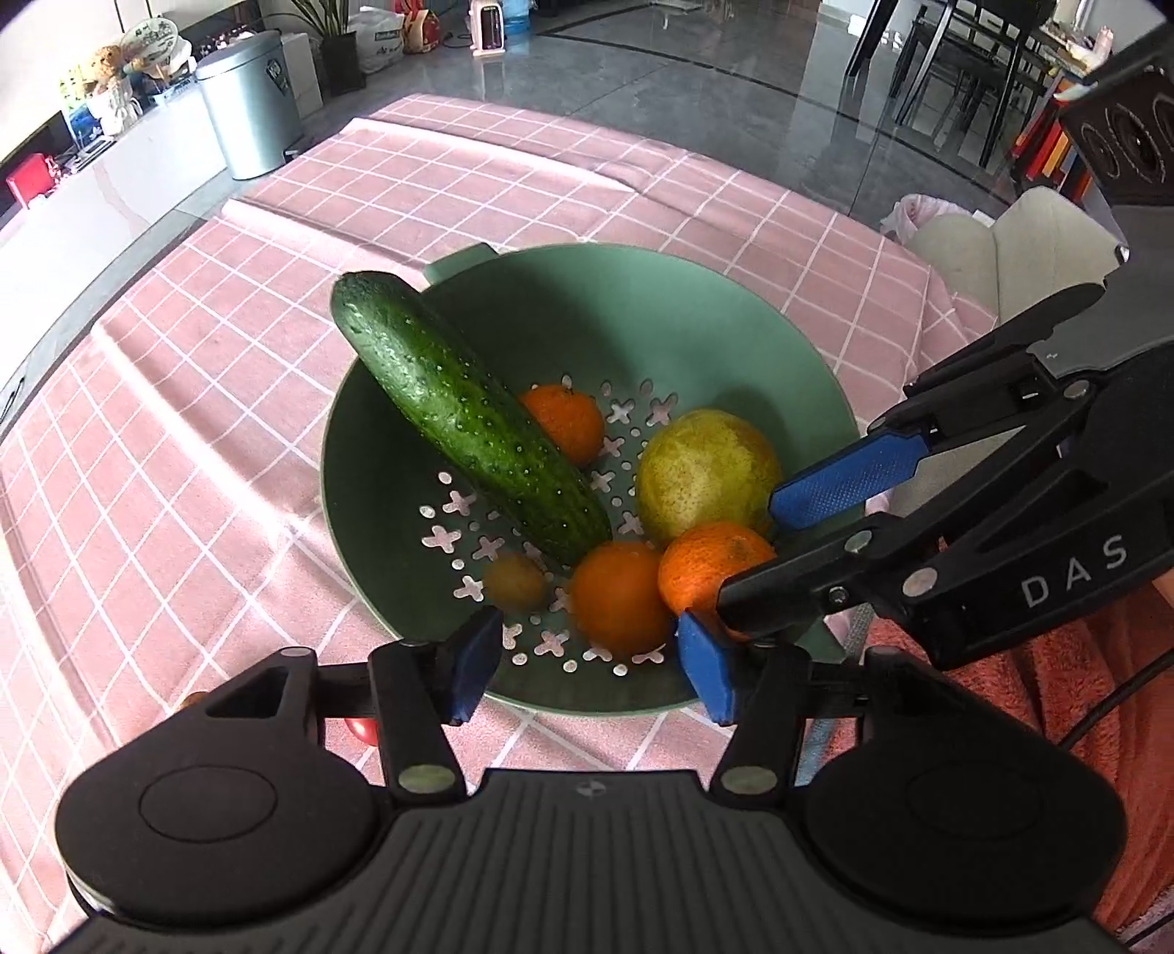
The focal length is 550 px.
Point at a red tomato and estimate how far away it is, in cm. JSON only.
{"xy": [365, 733], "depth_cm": 19.6}
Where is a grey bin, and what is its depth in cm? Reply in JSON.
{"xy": [242, 81], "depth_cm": 86.9}
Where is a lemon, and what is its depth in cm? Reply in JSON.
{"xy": [711, 465], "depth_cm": 20.2}
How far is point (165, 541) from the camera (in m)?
0.24
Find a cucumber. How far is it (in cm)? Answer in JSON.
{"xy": [425, 369], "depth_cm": 18.0}
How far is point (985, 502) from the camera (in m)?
0.09
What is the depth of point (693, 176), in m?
0.41
